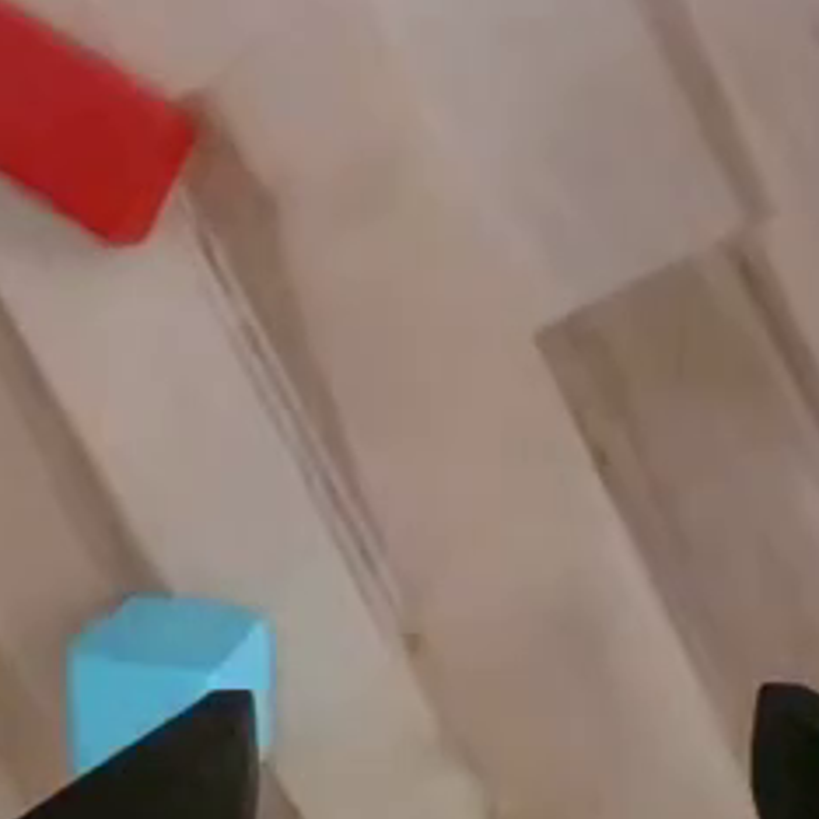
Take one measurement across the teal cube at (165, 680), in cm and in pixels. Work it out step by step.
Physical span ≈ 3.8 cm
Endpoints: (67, 687), (269, 673)
Span in pixels = √((269 − 67)² + (687 − 673)²) = 202 px
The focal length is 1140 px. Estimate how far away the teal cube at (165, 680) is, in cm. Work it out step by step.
Depth = focal length × physical span ÷ span in pixels = 1140 × 3.8 ÷ 202 = 21.4 cm
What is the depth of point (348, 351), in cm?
20.5
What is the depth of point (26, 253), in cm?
21.2
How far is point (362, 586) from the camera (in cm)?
21.9
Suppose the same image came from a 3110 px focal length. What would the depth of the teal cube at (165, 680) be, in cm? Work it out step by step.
Depth = focal length × physical span ÷ span in pixels = 3110 × 3.8 ÷ 202 = 58.5 cm
